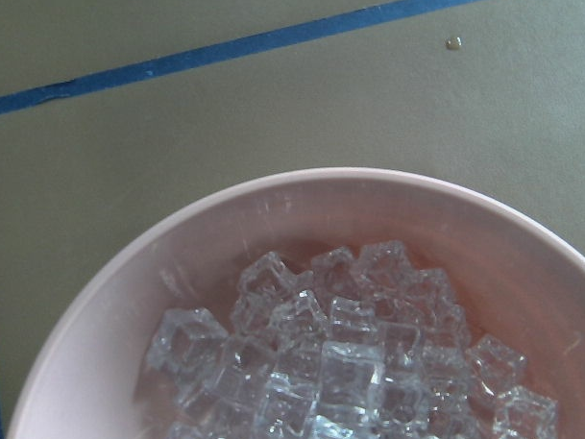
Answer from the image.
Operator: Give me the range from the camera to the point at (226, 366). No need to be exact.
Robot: 7 in
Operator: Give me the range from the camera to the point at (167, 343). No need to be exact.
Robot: 7 in
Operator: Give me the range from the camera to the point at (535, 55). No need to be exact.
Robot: 9 in
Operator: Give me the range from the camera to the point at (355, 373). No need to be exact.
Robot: 7 in
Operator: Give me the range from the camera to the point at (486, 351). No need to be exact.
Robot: 7 in
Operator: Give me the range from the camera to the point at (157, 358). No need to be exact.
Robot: 7 in
